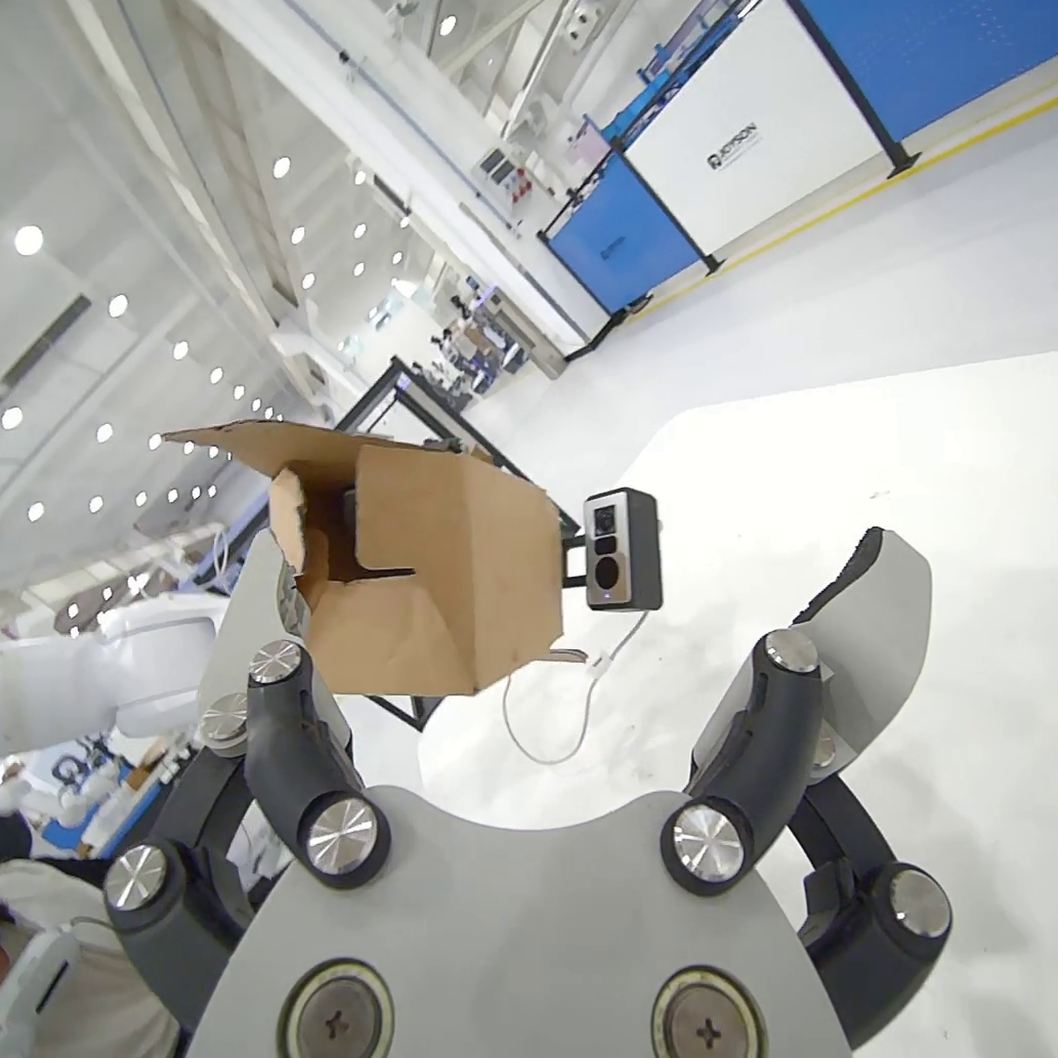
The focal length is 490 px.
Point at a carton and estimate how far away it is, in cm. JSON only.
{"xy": [420, 568], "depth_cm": 16.2}
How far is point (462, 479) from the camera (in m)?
0.165
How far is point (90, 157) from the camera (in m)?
2.916
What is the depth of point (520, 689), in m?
0.554
